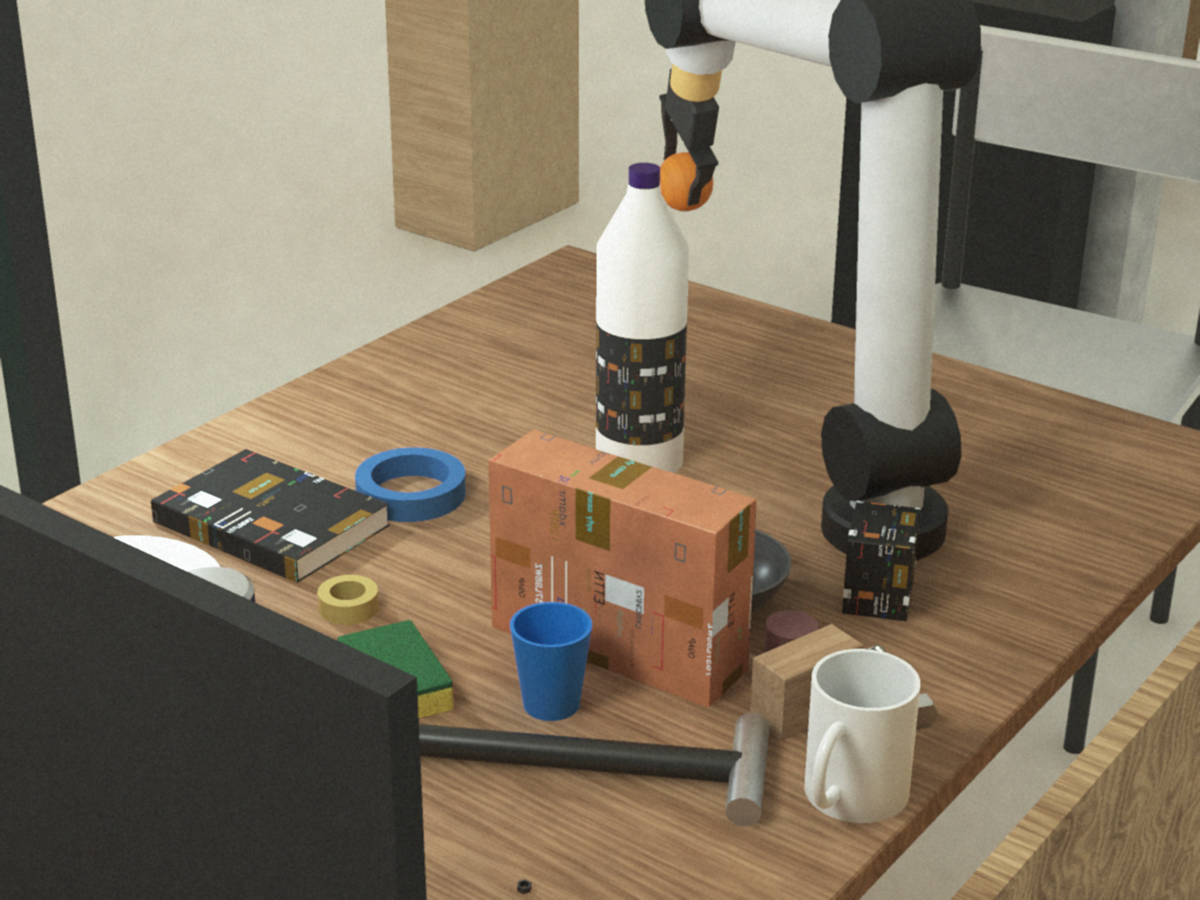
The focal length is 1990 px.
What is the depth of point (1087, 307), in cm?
364.5
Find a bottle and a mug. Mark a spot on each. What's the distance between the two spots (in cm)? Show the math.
Bottle: pixel (642, 327), depth ≈ 189.6 cm
Mug: pixel (859, 740), depth ≈ 147.2 cm
Gap across the image ≈ 36.4 cm
Depth gap = 189.6 − 147.2 = 42.4 cm
Straight-line distance = √(gap across the image² + depth gap²) = √(36.4² + 42.4²) = 55.9 cm
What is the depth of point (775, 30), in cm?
180.3
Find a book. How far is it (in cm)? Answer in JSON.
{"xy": [270, 514], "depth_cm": 186.4}
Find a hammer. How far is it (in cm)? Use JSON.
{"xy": [622, 757], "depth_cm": 154.4}
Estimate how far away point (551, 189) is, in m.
4.424
